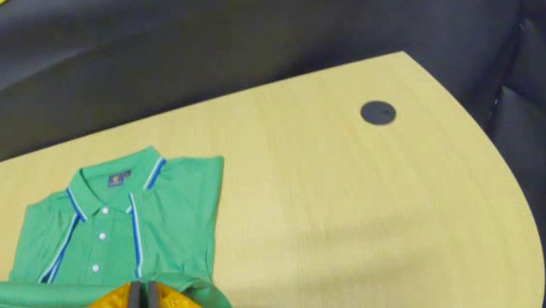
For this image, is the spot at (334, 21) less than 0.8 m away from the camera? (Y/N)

Y

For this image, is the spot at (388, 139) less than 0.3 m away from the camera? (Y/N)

N

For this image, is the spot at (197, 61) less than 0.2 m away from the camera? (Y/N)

N

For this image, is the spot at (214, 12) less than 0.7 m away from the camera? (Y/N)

Y

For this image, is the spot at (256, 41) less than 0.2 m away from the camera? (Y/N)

N

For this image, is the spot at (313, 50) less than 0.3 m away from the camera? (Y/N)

N

